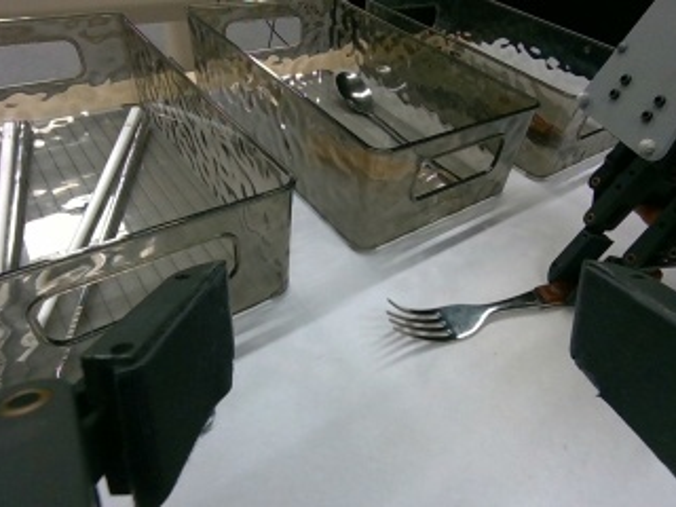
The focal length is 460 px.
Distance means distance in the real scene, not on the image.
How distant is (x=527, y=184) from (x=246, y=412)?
0.953 ft

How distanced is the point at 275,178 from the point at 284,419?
11.7 cm

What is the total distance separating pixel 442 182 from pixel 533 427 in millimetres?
204

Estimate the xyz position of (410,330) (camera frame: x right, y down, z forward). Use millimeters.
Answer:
(41, 43, 253)

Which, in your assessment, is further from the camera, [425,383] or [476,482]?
[425,383]

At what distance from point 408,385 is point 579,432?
0.282ft

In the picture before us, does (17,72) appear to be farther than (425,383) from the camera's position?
Yes

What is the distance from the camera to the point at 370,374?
0.232 meters

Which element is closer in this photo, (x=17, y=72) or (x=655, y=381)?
(x=655, y=381)

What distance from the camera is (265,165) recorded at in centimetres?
24.1

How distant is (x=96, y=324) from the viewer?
0.238 m

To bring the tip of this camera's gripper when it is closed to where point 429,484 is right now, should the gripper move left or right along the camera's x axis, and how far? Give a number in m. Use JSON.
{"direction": "right", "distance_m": 0.023}

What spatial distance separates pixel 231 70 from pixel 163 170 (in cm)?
9.1

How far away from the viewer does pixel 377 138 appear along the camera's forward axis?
1.328 feet

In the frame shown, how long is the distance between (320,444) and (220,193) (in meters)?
0.178

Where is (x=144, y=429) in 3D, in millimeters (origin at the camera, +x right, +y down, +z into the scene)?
(-26, 24, 64)

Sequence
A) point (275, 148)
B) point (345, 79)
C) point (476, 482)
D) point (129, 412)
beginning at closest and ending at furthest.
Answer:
point (129, 412) → point (476, 482) → point (275, 148) → point (345, 79)

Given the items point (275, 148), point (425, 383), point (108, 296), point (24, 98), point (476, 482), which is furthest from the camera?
point (24, 98)

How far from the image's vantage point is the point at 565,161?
15.13 inches

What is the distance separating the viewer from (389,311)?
0.864 feet

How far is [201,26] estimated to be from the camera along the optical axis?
0.368 meters

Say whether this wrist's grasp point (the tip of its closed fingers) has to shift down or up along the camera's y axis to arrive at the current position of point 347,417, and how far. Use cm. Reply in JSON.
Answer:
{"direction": "down", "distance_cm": 6.9}

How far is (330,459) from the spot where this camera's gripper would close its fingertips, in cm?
12.1

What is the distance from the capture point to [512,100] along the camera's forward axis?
0.327m

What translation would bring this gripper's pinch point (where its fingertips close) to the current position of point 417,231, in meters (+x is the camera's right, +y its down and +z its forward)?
(0.039, -0.023, 0.206)

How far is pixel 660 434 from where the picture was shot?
0.073 meters

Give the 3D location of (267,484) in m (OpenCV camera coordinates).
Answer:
(-0.029, 0.095, 0.190)
